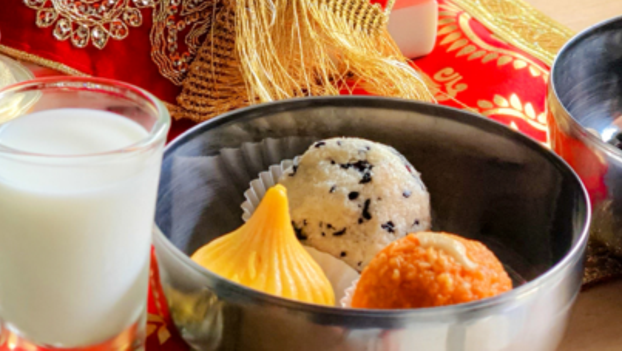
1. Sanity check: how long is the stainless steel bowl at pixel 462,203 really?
11cm
